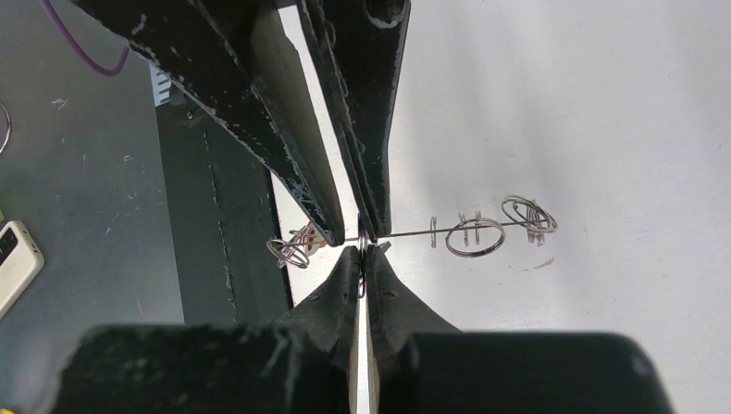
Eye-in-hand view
<question>The point at (x=395, y=308) — depth in cm?</question>
<answer>8.7</answer>
<question>is the point at (x=537, y=304) further away than 17cm from cam</question>
<answer>yes</answer>
<question>How far into the scene is the point at (x=106, y=88), counting from the camera in cm?</question>
<answer>49.1</answer>
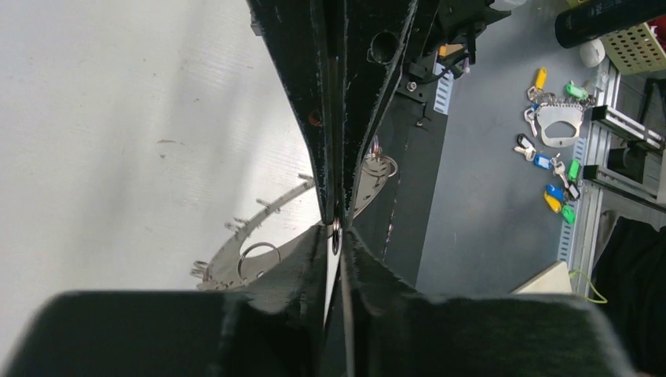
<question>The point at (x=125, y=245) — depth in cm?</question>
<answer>34.6</answer>
<question>is the point at (x=535, y=217) further away than 130cm from cam</question>
<answer>no</answer>
<question>How far into the scene is the point at (x=556, y=160), counting from the camera in cm?</question>
<answer>64.9</answer>
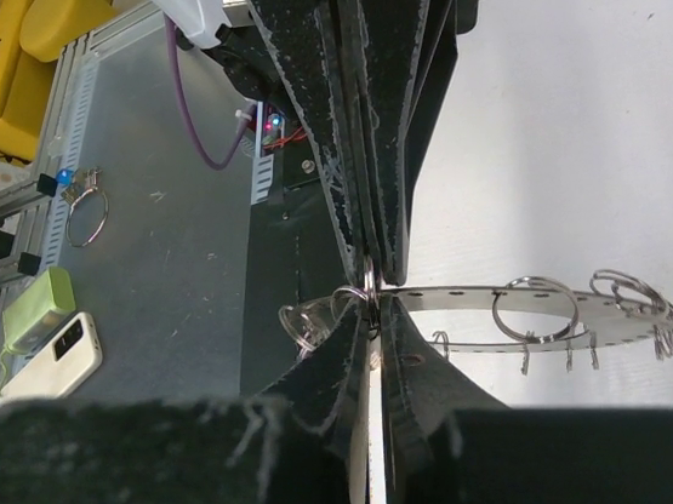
<question>The point at (x=254, y=143) — depth in cm?</question>
<answer>60.7</answer>
<question>is the point at (x=97, y=213) further away than 200cm from cam</question>
<answer>no</answer>
<question>How far into the scene is the point at (x=446, y=15), counting from the camera in cm?</question>
<answer>15.0</answer>
